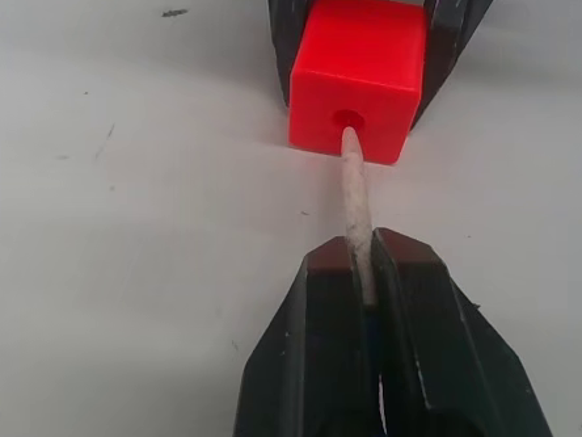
The distance from the camera to the point at (459,117) comes out to 13.6 cm.
The depth at the point at (63,364) is 10.9 cm.
Between the point at (164,320) and the point at (85,80), the lens is nearest to the point at (164,320).
The depth of the point at (340,109) is 12.0 cm.
The range from the camera to the point at (139,100) is 13.8 cm.
Along the camera's viewing axis, the point at (564,393) is 10.5 cm out.
